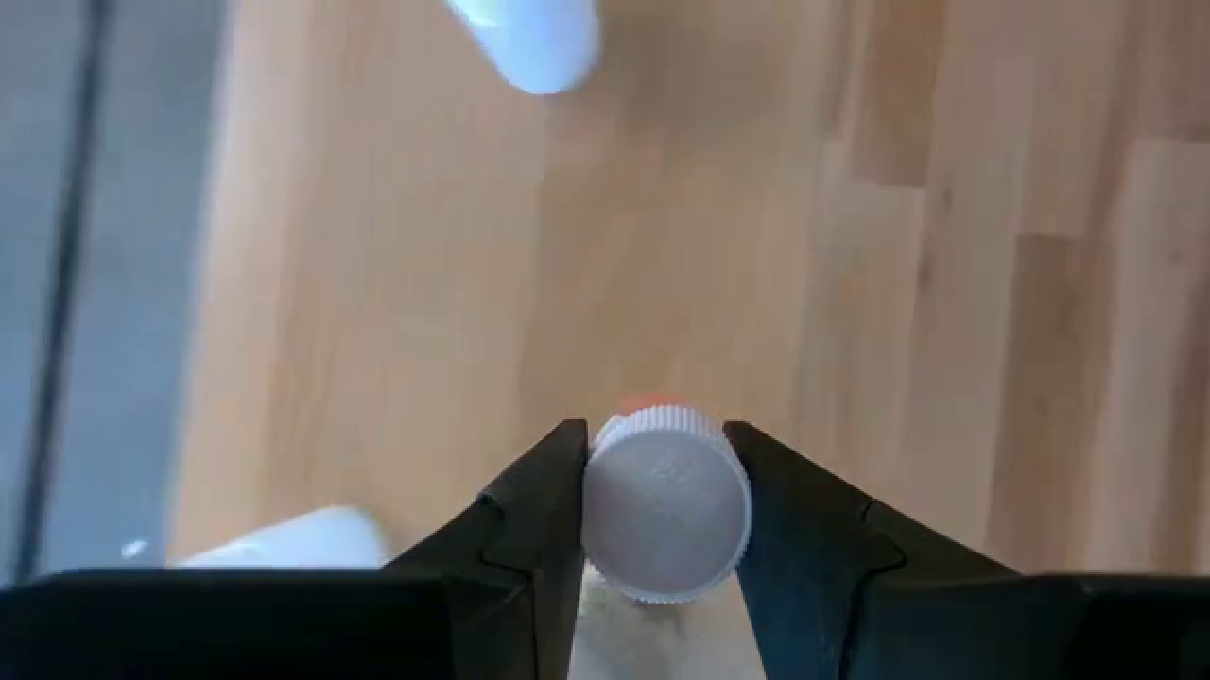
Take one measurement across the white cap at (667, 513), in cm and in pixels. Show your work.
Real span ≈ 2.8 cm
Edge pixels: (667, 405), (667, 601)
Span in pixels = 601 - 405 = 196 px
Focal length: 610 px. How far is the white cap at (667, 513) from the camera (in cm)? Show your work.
Depth = focal length × real span / span in pixels = 610 × 2.8 / 196 = 8.7 cm
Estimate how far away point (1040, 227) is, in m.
0.293
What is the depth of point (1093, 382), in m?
0.287
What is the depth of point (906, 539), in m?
0.066
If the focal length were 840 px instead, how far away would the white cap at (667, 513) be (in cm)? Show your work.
Depth = focal length × real span / span in pixels = 840 × 2.8 / 196 = 12.0 cm
